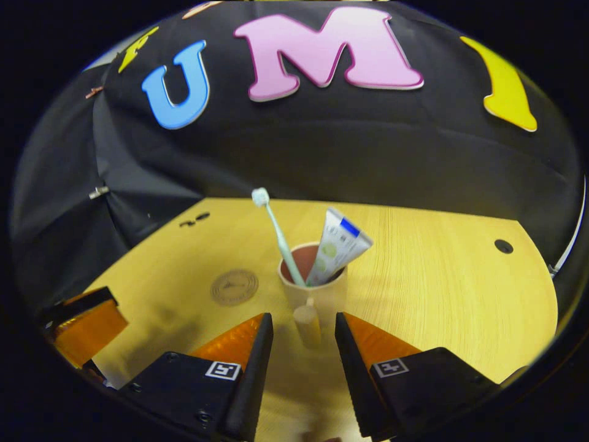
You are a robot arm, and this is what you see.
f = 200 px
distance from camera to pixel (369, 308) in inches?
about 9.0 inches
Guess how far pixel (440, 209) is from the lens. [inches]
about 15.8 inches
What's the distance between pixel (416, 337) and pixel (135, 261) in inches?
about 27.3 inches
Is pixel (232, 353) farther from the camera than pixel (416, 337)?
no
Estimate the camera's range to pixel (432, 280). [inches]
about 9.3 inches
Given 12 inches, is pixel (135, 261) nearer the camera than that?
no
